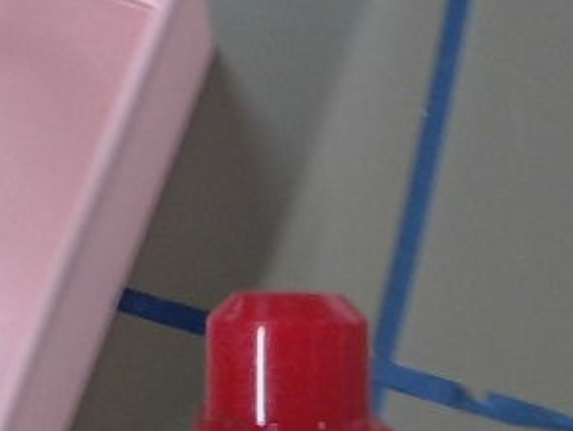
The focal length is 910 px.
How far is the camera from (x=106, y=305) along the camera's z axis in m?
0.353

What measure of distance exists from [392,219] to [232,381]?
0.232 metres

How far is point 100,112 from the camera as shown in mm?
387

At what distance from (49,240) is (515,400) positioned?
197mm

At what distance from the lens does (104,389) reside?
14.47 inches

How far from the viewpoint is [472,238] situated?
0.368 m

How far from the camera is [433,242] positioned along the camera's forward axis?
368 millimetres

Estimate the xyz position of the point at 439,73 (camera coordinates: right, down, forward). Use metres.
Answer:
(0.063, -0.059, 0.380)

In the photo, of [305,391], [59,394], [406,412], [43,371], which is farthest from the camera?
[406,412]

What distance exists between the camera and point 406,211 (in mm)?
371

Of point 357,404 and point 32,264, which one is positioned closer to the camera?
point 357,404

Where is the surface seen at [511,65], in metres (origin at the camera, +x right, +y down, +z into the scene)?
(0.092, -0.062, 0.378)

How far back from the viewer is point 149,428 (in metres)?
0.364

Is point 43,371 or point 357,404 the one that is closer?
point 357,404

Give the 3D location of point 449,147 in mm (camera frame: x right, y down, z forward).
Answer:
(66, -28, 375)

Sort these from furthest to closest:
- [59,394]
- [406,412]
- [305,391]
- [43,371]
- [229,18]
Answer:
[229,18] → [406,412] → [59,394] → [43,371] → [305,391]

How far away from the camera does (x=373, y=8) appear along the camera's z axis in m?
0.387

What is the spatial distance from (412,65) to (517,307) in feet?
0.350

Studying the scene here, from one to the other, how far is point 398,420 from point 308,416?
0.735 feet

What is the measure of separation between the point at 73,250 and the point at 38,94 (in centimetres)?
14.1

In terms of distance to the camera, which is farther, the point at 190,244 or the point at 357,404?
the point at 190,244

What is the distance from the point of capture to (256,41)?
0.389 metres

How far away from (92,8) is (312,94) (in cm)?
10.7
